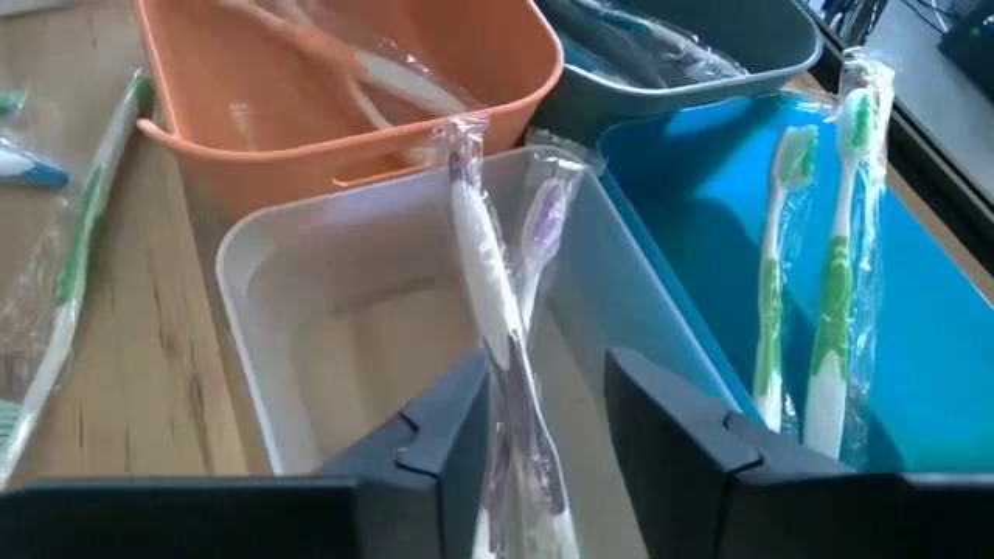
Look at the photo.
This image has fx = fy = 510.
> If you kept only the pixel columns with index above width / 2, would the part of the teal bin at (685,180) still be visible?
yes
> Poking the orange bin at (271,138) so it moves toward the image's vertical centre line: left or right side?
left
